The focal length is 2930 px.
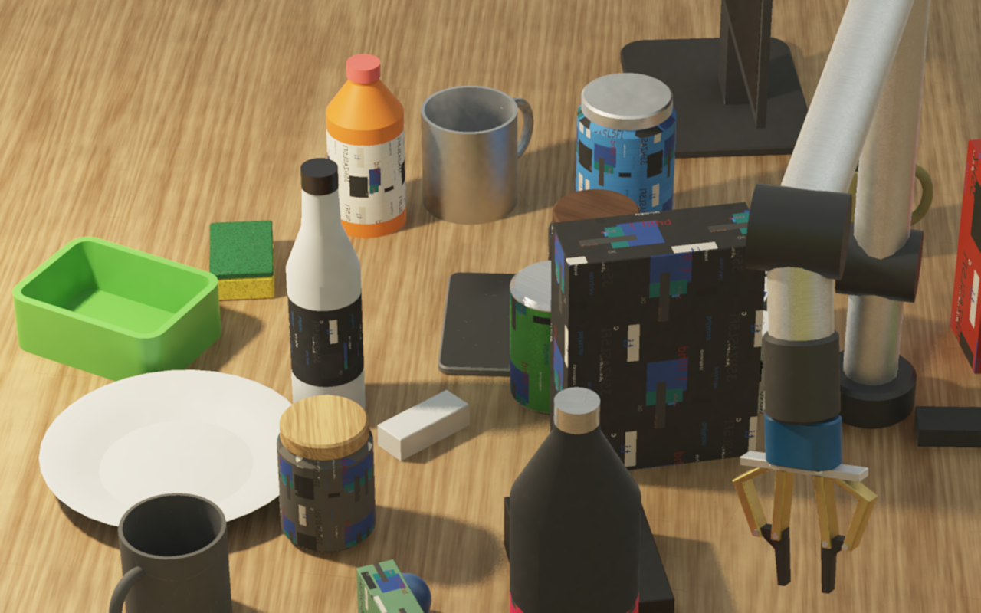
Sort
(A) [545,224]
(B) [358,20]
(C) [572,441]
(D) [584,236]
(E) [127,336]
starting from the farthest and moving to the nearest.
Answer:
(B) [358,20] > (A) [545,224] > (E) [127,336] > (D) [584,236] > (C) [572,441]

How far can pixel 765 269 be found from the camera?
1.964 meters

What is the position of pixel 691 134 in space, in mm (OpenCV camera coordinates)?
(191, -164, 2785)

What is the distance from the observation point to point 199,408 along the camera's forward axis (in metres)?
2.419

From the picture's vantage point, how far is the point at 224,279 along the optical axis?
8.387 ft

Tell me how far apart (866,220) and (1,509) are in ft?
2.368

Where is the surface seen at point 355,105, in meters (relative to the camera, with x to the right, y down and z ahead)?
(-0.119, -0.178, 2.591)

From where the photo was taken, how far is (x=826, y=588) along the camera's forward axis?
6.628 feet

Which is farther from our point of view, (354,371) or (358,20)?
(358,20)

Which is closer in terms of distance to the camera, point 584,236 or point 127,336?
point 584,236

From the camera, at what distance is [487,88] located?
2686 mm

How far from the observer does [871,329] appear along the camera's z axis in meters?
2.367

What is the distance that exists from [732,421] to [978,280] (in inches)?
9.99

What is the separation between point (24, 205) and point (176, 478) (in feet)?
1.506

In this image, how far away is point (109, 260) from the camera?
8.374 feet

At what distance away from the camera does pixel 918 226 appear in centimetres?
266.6

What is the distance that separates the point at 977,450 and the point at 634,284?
338 millimetres
